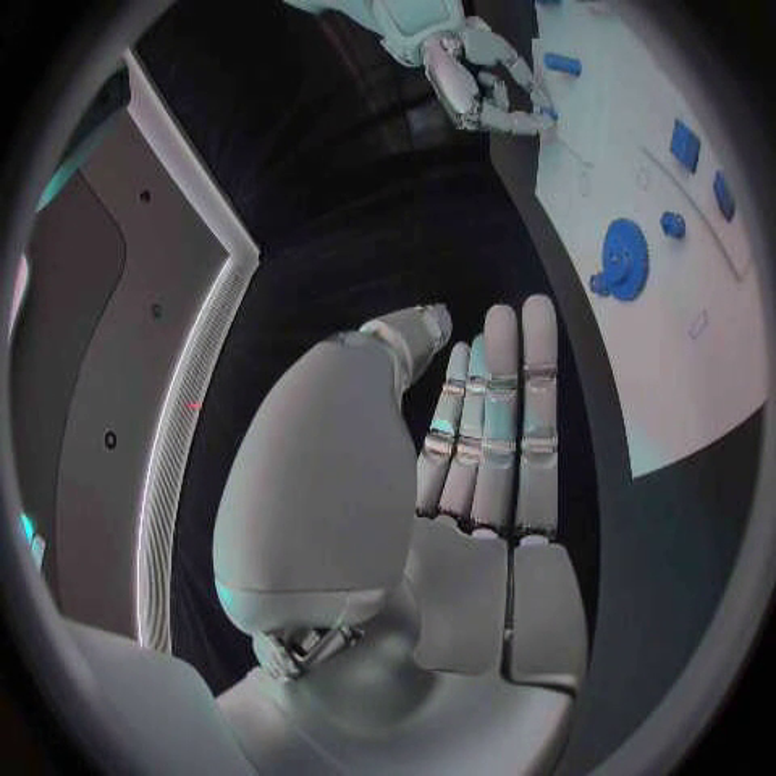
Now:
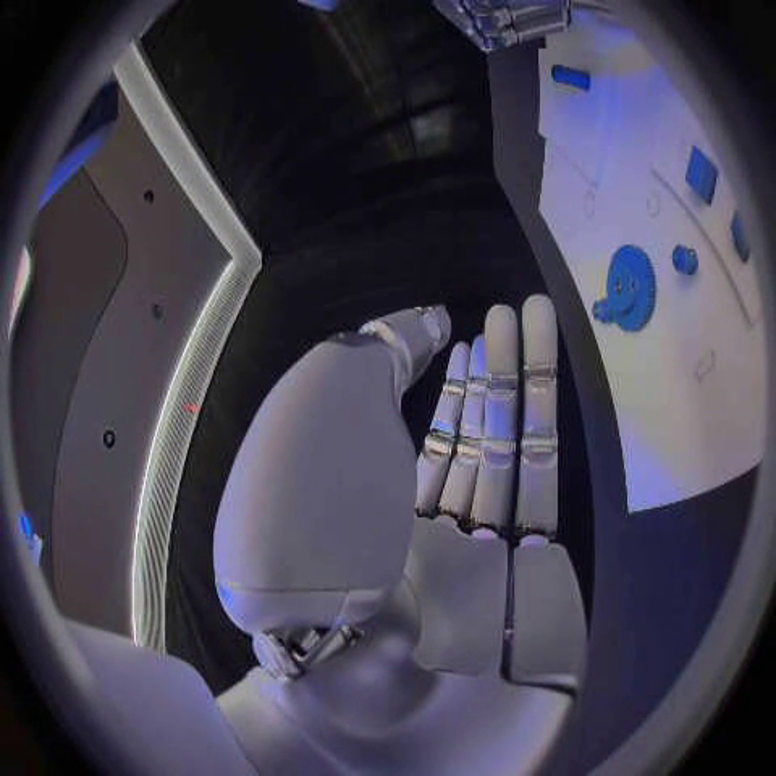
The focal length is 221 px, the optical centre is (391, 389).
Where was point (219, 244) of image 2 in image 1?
[216, 242]
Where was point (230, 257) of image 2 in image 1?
[228, 255]
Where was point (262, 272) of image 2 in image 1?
[260, 269]
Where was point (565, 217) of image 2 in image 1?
[561, 200]
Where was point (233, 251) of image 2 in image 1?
[231, 248]
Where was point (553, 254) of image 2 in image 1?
[551, 237]
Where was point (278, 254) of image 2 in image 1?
[276, 250]
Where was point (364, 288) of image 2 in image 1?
[363, 280]
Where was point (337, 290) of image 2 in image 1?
[336, 283]
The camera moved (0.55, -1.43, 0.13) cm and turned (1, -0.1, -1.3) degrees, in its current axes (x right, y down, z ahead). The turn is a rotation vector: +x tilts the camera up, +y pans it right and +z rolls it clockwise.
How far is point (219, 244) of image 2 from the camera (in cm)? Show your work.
Same point in image 1: (216, 242)
Lens distortion: too large to triangulate
Depth by eye ≈ 114.7 cm
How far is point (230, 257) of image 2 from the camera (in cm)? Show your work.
Same point in image 1: (228, 255)
Lens distortion: too large to triangulate
Depth by eye ≈ 121.9 cm
